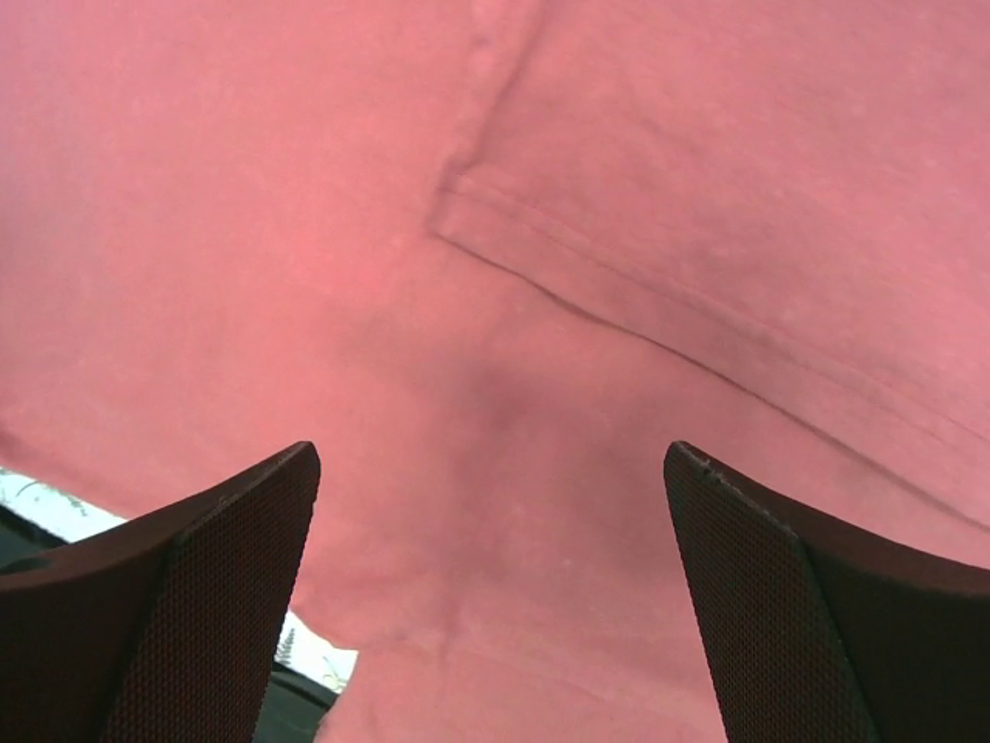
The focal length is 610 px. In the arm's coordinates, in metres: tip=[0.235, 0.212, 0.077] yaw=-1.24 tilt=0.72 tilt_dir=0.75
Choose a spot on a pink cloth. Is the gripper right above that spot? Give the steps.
Pink cloth: at (723, 197)
Going straight down, the gripper lands at: (555, 395)
Gap right in the picture: about 0.050 m
Gap up in the picture: about 0.064 m
Picture right, in the arm's axes = (cos(yaw), sin(yaw)) = (cos(-1.24), sin(-1.24)) = (0.325, -0.946)
Picture up, in the arm's axes = (-sin(yaw), cos(yaw)) = (0.946, 0.325)
Move = gap right * picture right + gap up * picture up = 0.050 * (0.325, -0.946) + 0.064 * (0.946, 0.325) = (0.077, -0.026) m
Target = tip + move = (0.235, 0.212) + (0.077, -0.026) = (0.312, 0.186) m
Distance to move = sqrt(0.077^2 + (-0.026)^2) = 0.081 m
Lined up (within 0.02 m)? 0.081 >= 0.02, so no
